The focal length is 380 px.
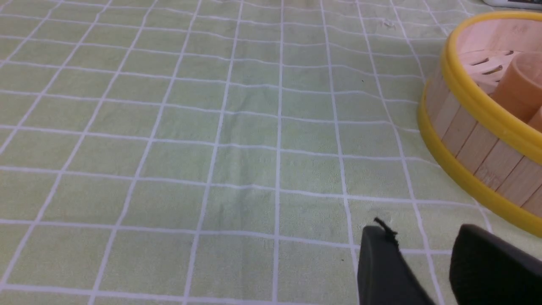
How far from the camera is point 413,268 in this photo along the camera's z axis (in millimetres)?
238

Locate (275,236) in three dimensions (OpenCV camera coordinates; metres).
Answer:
(0.002, 0.050, 0.244)

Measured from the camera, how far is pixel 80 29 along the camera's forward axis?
0.391 meters

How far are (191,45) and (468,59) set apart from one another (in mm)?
273

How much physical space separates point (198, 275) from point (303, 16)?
35.0 centimetres

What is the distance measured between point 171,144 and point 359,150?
0.149m

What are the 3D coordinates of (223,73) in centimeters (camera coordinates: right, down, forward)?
(-4.7, -7.9, 36.4)

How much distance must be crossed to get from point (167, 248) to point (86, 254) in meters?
0.045

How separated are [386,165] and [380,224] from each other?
60mm

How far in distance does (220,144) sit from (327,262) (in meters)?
0.122

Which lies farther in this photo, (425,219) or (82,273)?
(425,219)

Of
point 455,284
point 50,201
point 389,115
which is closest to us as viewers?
point 455,284

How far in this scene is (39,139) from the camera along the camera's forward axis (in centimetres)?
27.9

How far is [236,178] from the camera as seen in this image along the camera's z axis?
0.274m

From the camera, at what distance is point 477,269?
0.344 ft

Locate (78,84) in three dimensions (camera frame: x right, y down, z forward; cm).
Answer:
(-16.6, -6.3, 32.9)

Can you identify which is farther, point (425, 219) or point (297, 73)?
point (297, 73)

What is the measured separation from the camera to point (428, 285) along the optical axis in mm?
232

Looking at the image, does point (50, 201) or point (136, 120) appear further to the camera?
point (136, 120)

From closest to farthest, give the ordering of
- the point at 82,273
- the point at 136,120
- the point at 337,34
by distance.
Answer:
the point at 82,273 < the point at 136,120 < the point at 337,34

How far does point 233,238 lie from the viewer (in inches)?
9.44

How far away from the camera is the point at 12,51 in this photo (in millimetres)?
352

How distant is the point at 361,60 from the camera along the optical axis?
0.410 meters
